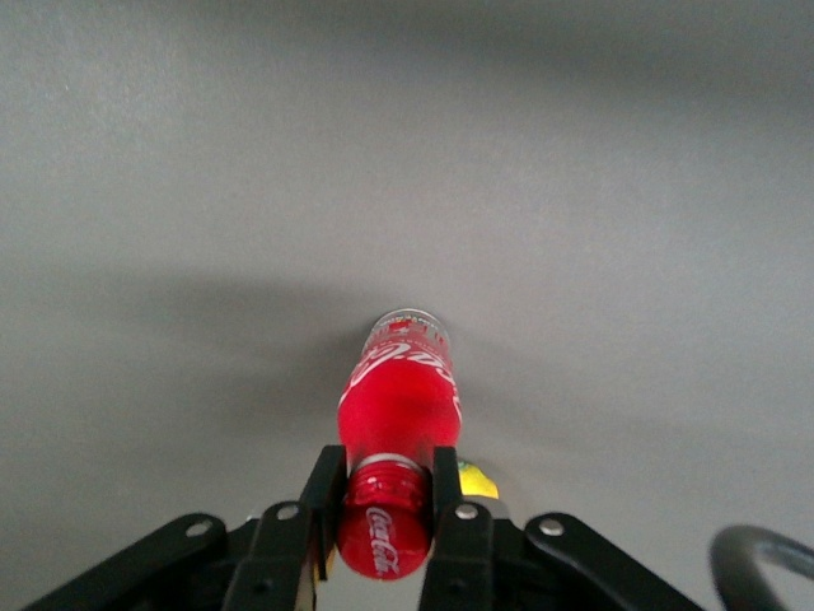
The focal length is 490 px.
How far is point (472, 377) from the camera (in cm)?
30.0
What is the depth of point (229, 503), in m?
0.315
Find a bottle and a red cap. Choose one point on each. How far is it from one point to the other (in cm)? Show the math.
Bottle: at (400, 406), depth: about 16.5 cm
Red cap: at (386, 527), depth: about 12.0 cm
Difference in the image plane: about 2.1 cm
Depth difference = 16.5 - 12.0 = 4.5 cm
Distance = sqrt(difference in the image plane^2 + depth difference^2) = sqrt(2.1^2 + 4.5^2) = 5.0 cm
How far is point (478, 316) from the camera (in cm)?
29.3
